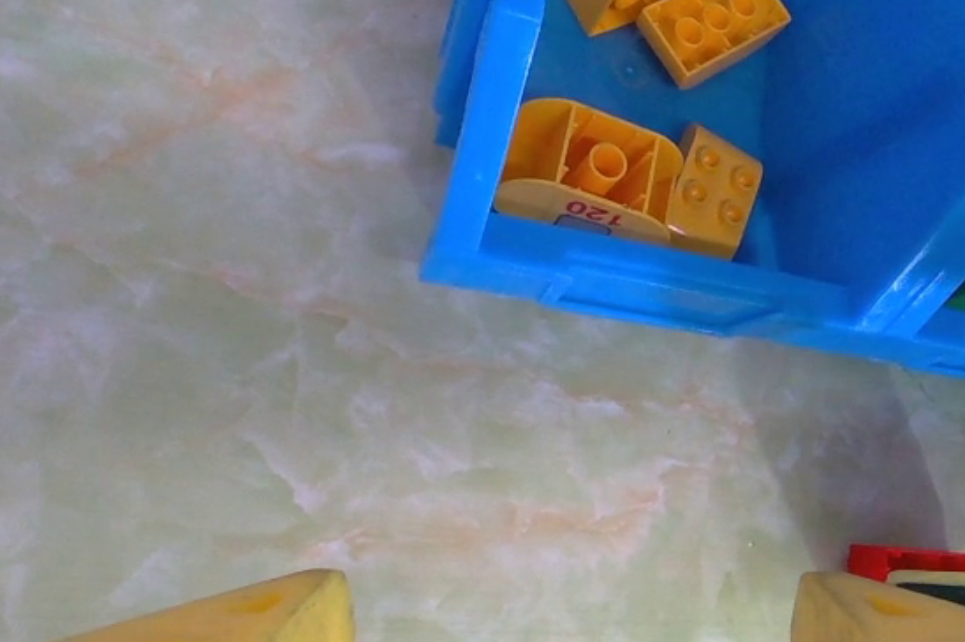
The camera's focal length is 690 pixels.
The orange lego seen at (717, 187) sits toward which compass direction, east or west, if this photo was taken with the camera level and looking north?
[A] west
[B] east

B

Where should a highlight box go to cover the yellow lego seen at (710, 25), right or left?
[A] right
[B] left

A

